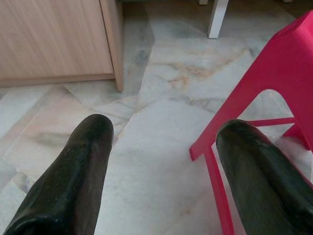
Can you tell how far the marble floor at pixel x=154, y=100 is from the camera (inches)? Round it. 29 inches from the camera.
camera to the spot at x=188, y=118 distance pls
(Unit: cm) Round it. Its depth is about 71 centimetres.
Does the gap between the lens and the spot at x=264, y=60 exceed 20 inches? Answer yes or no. no
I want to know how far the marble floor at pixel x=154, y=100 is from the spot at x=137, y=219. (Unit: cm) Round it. Around 37 centimetres, point to point.
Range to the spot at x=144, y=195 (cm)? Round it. About 57 centimetres.
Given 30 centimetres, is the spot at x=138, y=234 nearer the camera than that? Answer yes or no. no
